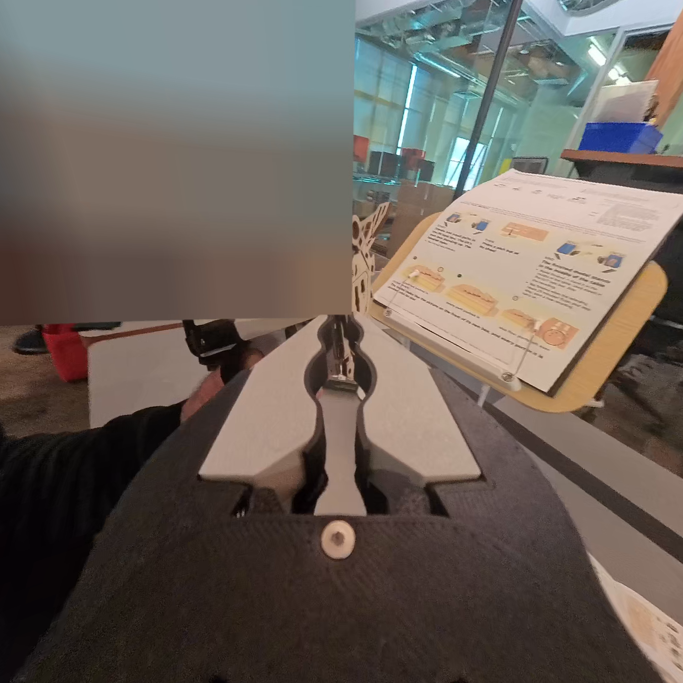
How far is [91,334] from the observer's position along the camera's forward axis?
23.08 inches

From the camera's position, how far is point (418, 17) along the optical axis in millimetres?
3596

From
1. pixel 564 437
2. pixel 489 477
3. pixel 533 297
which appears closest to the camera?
pixel 489 477

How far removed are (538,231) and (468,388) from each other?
0.322 meters

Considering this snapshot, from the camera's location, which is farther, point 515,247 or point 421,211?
point 421,211

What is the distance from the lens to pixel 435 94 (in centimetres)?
465.5

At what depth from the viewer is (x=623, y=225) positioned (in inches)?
15.33

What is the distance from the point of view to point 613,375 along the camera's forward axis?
1692 mm

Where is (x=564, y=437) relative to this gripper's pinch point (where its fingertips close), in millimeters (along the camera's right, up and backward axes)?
(406, -190, -370)

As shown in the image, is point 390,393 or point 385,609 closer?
point 385,609

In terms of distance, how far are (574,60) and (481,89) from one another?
1.338 m

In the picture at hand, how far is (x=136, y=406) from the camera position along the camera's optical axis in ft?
1.487

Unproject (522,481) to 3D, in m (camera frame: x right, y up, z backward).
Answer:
(0.040, -0.031, -0.063)

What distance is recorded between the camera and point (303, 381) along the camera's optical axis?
89 millimetres

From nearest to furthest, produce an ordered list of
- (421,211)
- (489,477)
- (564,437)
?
(489,477)
(564,437)
(421,211)

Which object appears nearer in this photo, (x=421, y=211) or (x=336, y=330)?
(x=336, y=330)

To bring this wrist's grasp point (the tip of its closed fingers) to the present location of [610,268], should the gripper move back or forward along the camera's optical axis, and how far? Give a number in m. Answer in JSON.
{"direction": "forward", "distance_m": 0.207}

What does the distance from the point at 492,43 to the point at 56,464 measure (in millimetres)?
5056

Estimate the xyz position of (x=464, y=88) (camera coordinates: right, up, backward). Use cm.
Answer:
(185.8, 382.1, -433.2)

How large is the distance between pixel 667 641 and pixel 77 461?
1.953 ft

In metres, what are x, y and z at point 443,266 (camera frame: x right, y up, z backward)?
(0.166, 0.121, -0.465)

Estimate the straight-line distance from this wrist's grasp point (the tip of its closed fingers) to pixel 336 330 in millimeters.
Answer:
13

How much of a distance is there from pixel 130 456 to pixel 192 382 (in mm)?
271

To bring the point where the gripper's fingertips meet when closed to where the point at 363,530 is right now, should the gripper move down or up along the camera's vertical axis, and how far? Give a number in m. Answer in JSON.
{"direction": "down", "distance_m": 0.048}

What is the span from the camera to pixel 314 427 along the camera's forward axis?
0.074m

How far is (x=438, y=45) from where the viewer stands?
4.247 metres

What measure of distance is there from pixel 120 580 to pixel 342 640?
3.8 centimetres
